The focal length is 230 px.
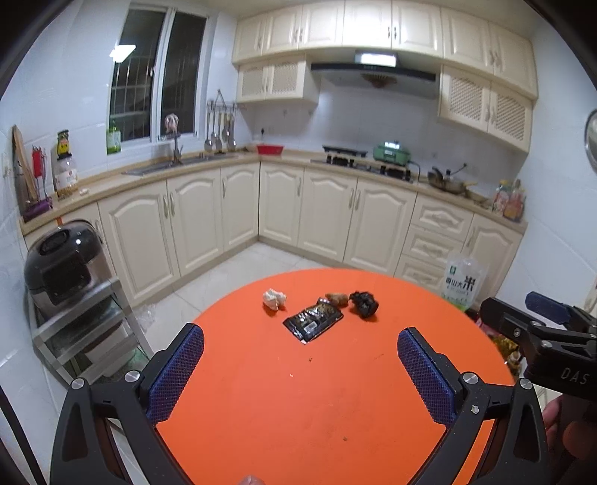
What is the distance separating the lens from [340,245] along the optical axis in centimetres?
182.1

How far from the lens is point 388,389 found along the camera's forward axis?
270mm

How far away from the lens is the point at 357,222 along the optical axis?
1.679 metres

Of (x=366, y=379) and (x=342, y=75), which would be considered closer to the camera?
(x=366, y=379)

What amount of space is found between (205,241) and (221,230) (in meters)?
0.172

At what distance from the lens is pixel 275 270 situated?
186.5 centimetres

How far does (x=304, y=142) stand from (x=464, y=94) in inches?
62.06

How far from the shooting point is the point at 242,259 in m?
1.979

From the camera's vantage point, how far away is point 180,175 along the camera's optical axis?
129.9 cm

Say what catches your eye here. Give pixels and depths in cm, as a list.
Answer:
- small brown scrap [337, 297]: 42.2 cm
- round orange table [299, 410]: 24.5 cm
- flat black foil wrapper [313, 322]: 38.1 cm
- crumpled white wad [274, 299]: 40.0 cm

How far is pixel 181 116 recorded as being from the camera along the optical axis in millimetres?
1661

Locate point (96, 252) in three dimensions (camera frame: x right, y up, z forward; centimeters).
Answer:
(-59.7, 2.4, 50.7)

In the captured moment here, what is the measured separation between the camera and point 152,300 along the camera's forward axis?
1354mm

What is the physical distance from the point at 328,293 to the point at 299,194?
1.508 meters

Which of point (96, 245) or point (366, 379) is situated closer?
point (366, 379)

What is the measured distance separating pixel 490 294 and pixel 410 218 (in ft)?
2.709

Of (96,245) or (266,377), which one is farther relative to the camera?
(96,245)

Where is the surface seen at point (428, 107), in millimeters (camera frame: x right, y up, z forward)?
(1078, 1279, 1462)
